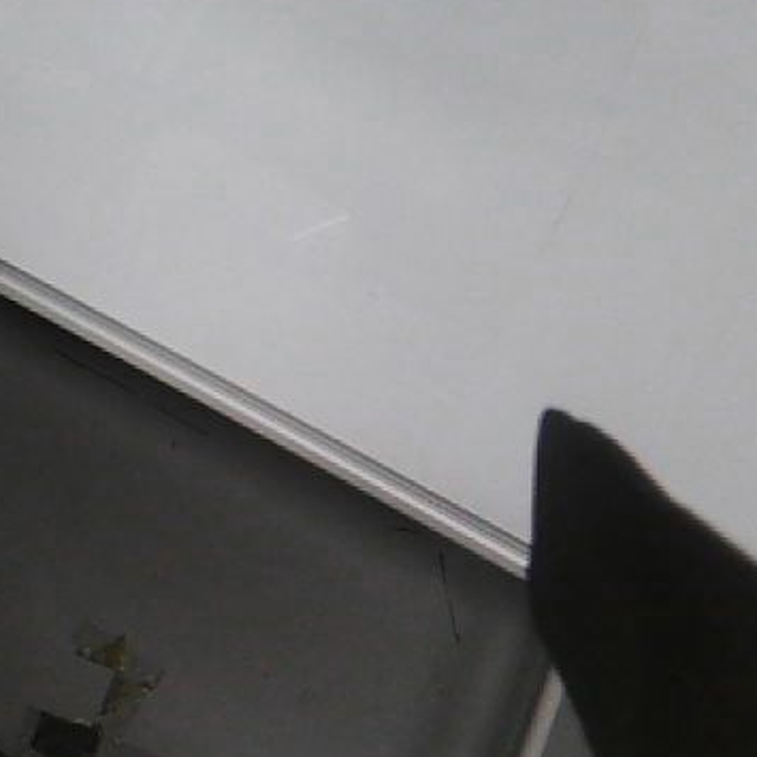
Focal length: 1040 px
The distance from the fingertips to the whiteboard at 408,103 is 10.9 inches.
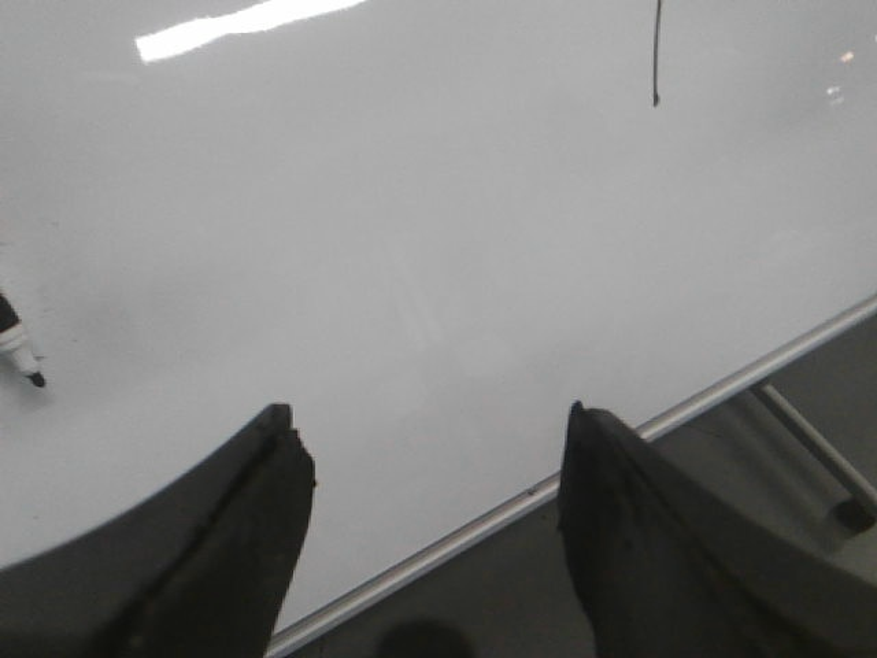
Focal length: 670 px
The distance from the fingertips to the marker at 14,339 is 10.1 inches.
